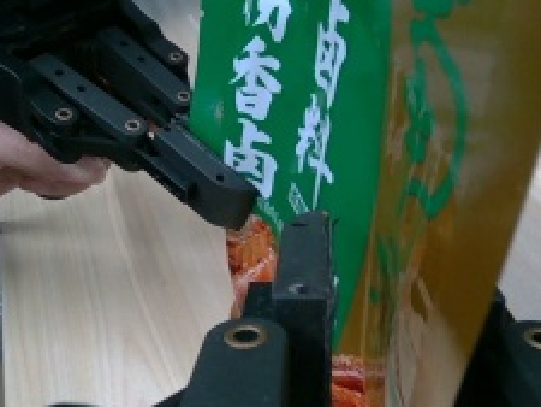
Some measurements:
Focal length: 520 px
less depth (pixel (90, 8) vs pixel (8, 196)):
pixel (90, 8)
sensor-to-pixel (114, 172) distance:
16 in
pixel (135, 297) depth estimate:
12 in
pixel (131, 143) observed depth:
7 in
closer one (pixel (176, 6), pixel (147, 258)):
pixel (147, 258)
